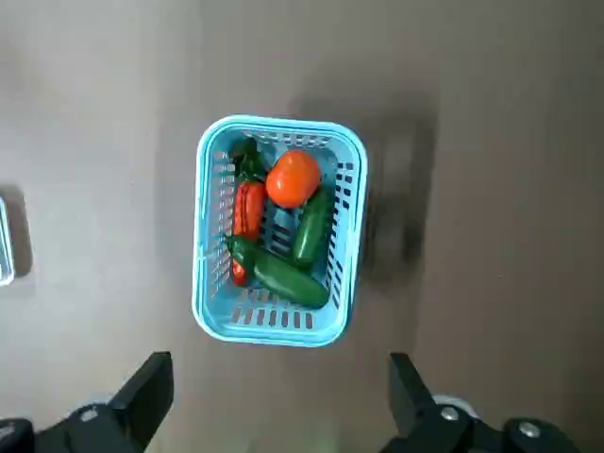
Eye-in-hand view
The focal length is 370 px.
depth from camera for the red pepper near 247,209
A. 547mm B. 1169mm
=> A
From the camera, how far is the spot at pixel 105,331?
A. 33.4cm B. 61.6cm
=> B
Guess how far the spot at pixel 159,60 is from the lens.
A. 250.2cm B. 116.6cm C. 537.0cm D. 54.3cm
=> D
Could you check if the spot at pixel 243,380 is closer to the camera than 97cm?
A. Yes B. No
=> A
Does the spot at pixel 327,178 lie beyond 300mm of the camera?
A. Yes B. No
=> A
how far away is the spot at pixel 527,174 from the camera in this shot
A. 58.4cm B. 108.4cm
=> A
